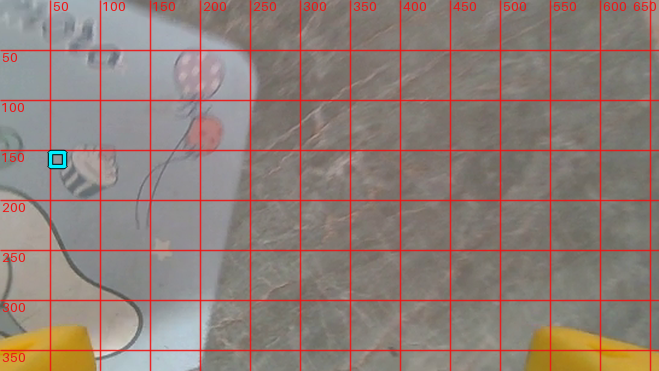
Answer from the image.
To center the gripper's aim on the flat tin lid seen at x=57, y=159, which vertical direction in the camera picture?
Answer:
Up
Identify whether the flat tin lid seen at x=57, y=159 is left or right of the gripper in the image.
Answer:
Left
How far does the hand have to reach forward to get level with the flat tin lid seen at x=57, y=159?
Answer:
Roughly 4.8 cm
